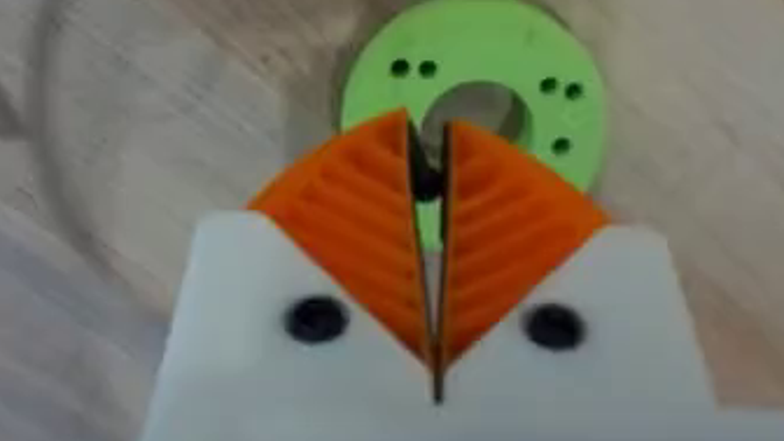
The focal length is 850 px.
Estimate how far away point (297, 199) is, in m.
0.171
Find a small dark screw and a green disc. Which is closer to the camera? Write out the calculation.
Small dark screw: pixel (316, 320), depth: about 14.3 cm
Green disc: pixel (470, 38), depth: about 26.7 cm
Depths: 14.3 < 26.7
Closer: small dark screw
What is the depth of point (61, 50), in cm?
27.7
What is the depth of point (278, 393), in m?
0.127
